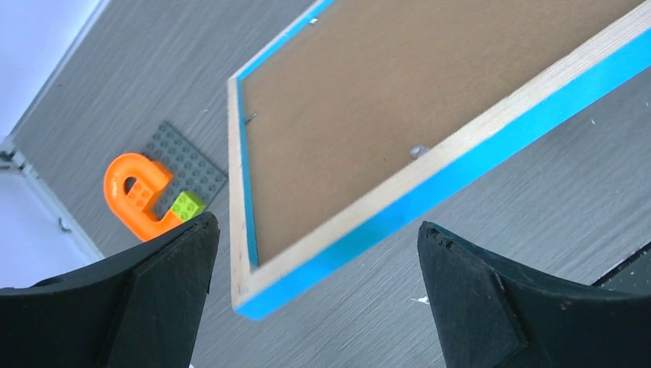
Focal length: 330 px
the grey studded baseplate lateral side vs the fingertips	left
tool tip to the small green brick (centimetres)	33.6
range to the grey studded baseplate (centimetres)	45.3
the orange curved toy block forward separation from fingertips along the gripper's pointing direction (centimetres)	19.1
